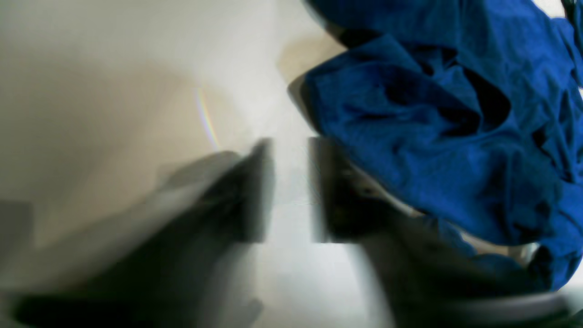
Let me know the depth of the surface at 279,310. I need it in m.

0.138 metres

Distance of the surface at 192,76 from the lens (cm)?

11.8 centimetres

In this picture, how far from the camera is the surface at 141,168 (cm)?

10.9 centimetres

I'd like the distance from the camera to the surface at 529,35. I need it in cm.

27.7 centimetres

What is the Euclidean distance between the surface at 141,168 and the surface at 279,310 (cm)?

10.3 centimetres

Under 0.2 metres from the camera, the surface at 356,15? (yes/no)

yes

